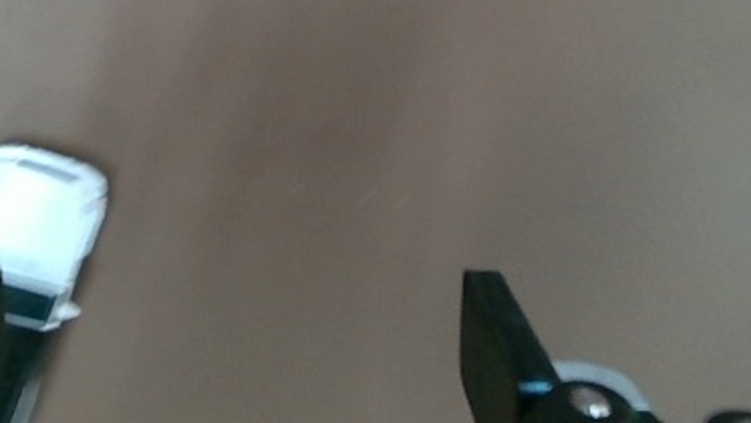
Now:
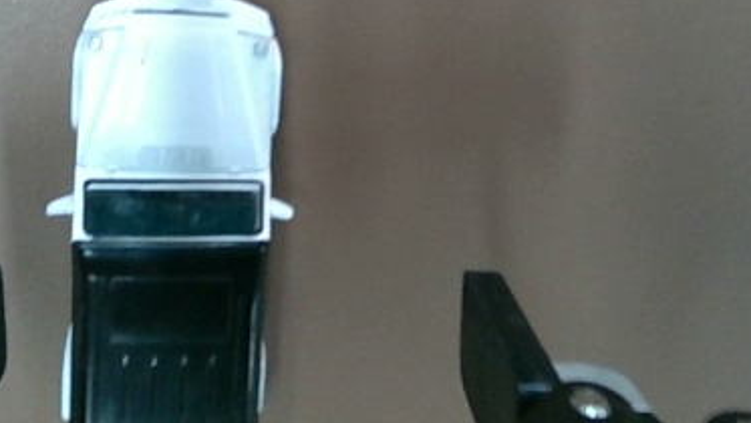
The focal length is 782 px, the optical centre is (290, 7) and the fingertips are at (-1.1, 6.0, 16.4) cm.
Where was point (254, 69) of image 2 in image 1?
[81, 219]
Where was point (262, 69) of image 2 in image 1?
[85, 221]
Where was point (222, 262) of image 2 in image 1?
[22, 336]
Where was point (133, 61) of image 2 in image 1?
[6, 193]
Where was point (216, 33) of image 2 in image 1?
[65, 189]
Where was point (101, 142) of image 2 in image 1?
out of view
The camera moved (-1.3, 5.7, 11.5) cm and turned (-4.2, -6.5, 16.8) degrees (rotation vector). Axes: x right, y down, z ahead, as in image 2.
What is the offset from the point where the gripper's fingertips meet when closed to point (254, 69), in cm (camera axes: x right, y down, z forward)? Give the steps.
In image 1: (81, 219)
Lens distortion: small
Without the rotation = (81, 219) rotated by (4.2, 6.5, -16.8) degrees = (234, 192)
Disparity in y = 192 − 69 = 123 px
Pixels from centre = 192 − 7 = 185 px
Depth = (focal length × move down − pixels from centre × move ahead) / disparity = (782 × 5.7 − 185 × 11.5) / 123 = (4457.4 − 2127.5) / 123 = 2329.9 / 123 = 18.9 cm
Right of the camera = (x − centre x) × depth / focal length = (254 − 290) × 18.9 / 782 = -0.9 cm
Down from the camera = (y − centre y) × depth / focal length = (69 − 7) × 18.9 / 782 = 1.5 cm
From the fingertips = (right, down, depth) − fingertips = (-0.9, 1.5, 18.9) − (-1.1, 6.0, 16.4) = (0.2, -4.5, 2.5) cm
Would closing now pinch that exact spot? no
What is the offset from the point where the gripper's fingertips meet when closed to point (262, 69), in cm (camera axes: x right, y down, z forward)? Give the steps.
In image 1: (85, 221)
Lens distortion: small
Without the rotation = (85, 221) rotated by (4.2, 6.5, -16.8) degrees = (238, 193)
Disparity in y = 193 − 69 = 124 px
Pixels from centre = 193 − 7 = 186 px
Depth = (focal length × move down − pixels from centre × move ahead) / disparity = (782 × 5.7 − 186 × 11.5) / 124 = (4457.4 − 2139) / 124 = 2318.4 / 124 = 18.7 cm
Right of the camera = (x − centre x) × depth / focal length = (262 − 290) × 18.7 / 782 = -0.7 cm
Down from the camera = (y − centre y) × depth / focal length = (69 − 7) × 18.7 / 782 = 1.5 cm
From the fingertips = (right, down, depth) − fingertips = (-0.7, 1.5, 18.7) − (-1.1, 6.0, 16.4) = (0.4, -4.5, 2.3) cm
Would closing now pinch that exact spot? no
